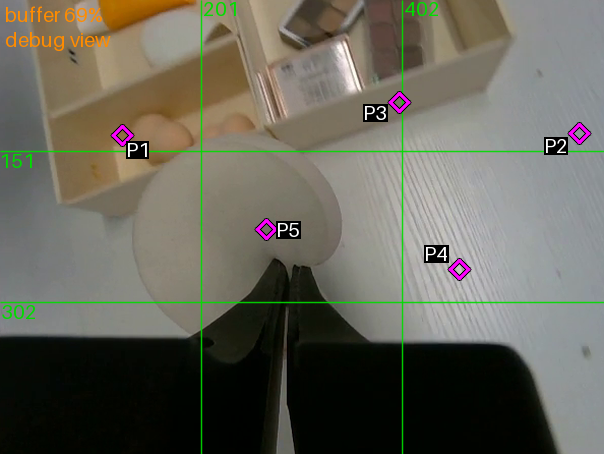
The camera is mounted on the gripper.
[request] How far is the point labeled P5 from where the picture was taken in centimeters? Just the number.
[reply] 13.7
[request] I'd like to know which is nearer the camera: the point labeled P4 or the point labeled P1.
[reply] point labeled P4
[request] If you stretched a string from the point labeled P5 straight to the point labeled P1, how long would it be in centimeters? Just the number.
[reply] 28.9
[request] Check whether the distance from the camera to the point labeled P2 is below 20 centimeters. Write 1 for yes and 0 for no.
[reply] 0
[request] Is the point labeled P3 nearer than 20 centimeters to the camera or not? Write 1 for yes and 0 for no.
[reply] 0
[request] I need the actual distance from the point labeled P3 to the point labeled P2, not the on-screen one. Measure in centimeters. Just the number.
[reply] 13.7
